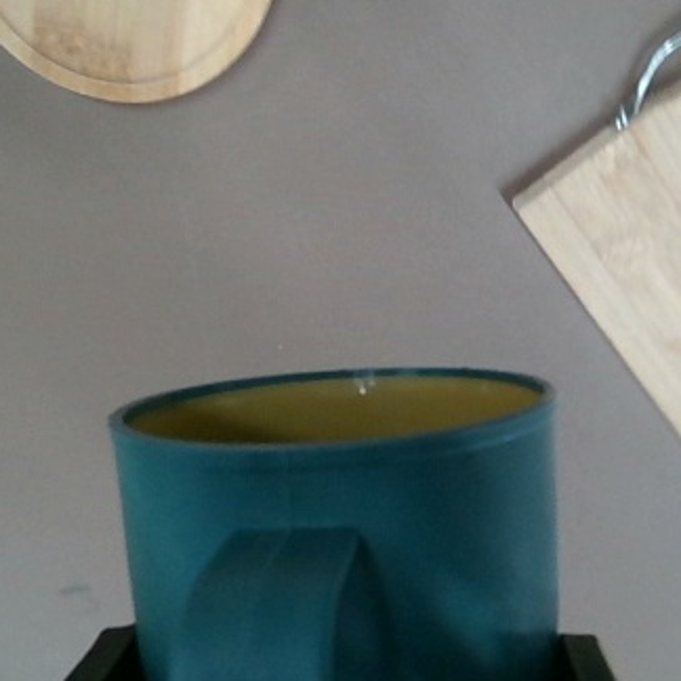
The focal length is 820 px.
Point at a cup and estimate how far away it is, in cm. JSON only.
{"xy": [341, 530], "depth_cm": 11.0}
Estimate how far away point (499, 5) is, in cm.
37.0
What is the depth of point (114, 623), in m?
0.532
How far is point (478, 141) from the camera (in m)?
0.400
